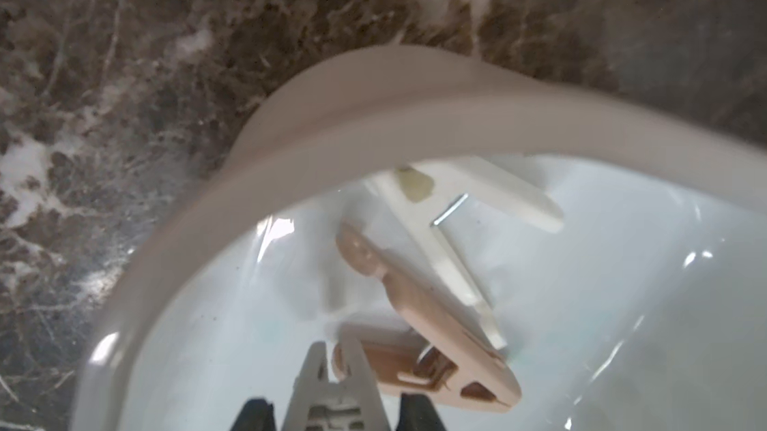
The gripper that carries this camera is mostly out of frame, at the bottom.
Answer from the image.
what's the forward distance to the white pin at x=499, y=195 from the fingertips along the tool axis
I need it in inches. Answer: ~1.2 inches
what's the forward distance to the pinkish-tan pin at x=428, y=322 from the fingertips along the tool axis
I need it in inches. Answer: ~1.2 inches
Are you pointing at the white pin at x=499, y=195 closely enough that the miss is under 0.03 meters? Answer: Nope
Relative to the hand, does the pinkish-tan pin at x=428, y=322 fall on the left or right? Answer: Right
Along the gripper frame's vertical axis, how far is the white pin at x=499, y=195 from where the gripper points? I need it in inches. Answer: 1.3 inches up
